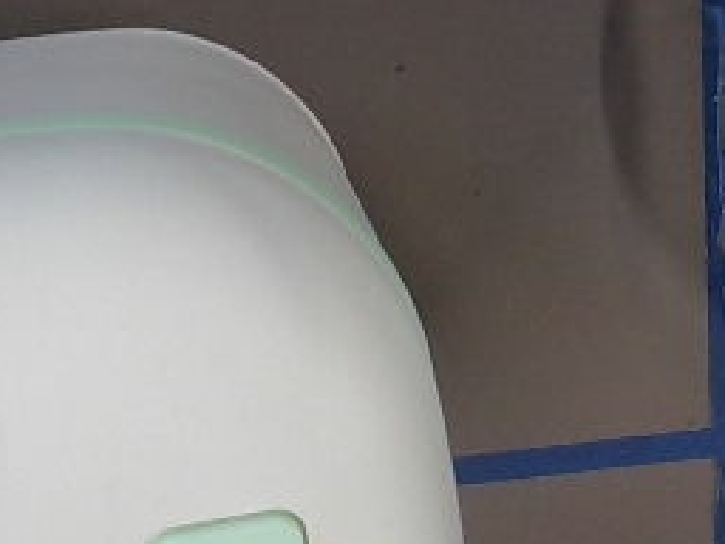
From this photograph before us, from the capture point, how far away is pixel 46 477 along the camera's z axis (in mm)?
200

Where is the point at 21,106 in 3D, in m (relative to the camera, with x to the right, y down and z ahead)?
(-0.061, -0.030, 0.231)

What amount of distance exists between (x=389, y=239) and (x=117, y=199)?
194 millimetres

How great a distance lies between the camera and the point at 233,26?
0.364 metres

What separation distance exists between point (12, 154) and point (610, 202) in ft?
0.744

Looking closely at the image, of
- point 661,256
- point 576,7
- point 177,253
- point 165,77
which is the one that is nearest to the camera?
point 177,253

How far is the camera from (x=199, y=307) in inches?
7.84

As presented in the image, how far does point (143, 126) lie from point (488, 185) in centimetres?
18.6

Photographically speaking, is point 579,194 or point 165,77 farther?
point 579,194

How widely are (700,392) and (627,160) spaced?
7.9 cm

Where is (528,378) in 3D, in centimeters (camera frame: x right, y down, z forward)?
(5.0, 3.2, 40.8)

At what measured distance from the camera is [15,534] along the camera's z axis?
20.2 cm

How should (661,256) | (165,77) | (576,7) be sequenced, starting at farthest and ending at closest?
(661,256)
(576,7)
(165,77)

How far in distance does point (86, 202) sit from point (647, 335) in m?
0.246

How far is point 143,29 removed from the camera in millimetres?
348

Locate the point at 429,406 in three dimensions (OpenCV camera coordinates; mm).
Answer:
(11, 22, 222)

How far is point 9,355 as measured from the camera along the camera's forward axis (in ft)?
0.641

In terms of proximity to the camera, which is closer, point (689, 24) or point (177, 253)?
point (177, 253)

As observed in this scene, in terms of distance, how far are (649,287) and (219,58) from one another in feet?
0.514

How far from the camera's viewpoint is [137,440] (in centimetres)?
20.1

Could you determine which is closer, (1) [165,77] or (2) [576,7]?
(1) [165,77]

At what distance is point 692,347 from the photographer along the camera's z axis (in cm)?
41.0

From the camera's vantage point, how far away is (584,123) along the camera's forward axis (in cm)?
38.3
